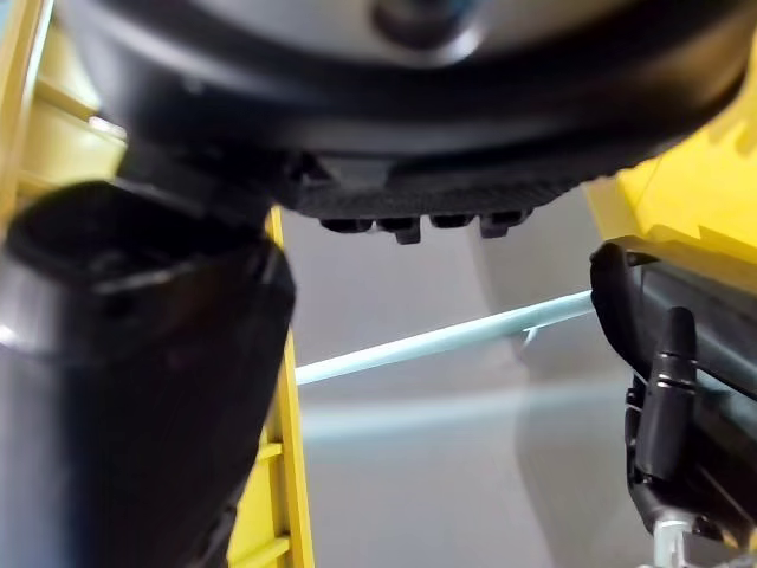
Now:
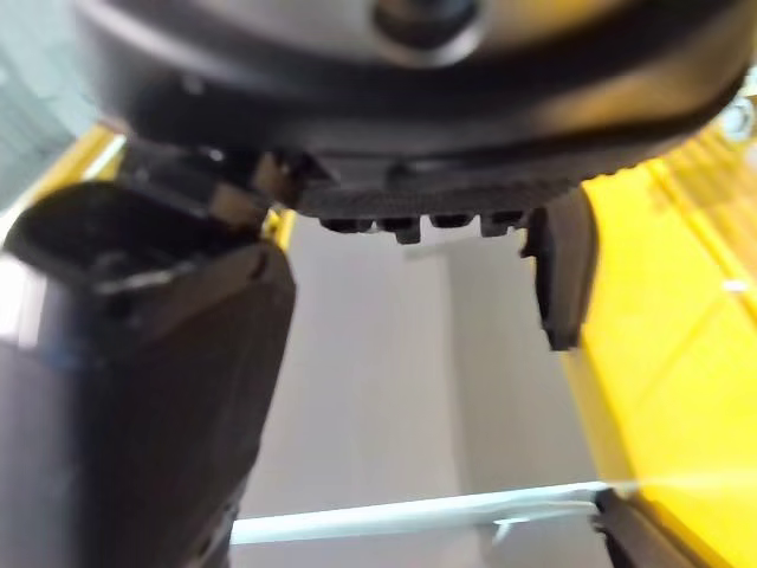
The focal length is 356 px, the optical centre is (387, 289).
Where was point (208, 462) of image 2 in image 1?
on the gripper
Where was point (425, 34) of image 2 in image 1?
on the gripper
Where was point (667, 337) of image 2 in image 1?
hidden
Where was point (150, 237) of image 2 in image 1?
on the gripper
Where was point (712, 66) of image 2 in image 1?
on the gripper
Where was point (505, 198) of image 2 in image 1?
on the gripper
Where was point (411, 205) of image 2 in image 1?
on the gripper
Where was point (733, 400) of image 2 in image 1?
out of view
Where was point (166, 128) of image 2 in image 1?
on the gripper
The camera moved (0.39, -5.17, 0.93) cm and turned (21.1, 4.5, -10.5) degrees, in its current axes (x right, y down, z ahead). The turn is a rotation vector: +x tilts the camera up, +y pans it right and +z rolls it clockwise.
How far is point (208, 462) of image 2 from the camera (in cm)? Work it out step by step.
Match in image 1: it moves with the camera, so can't triangulate
Estimated depth: about 6.8 cm
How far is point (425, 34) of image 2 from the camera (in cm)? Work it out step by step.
Match in image 1: it moves with the camera, so can't triangulate
Estimated depth: about 4.1 cm
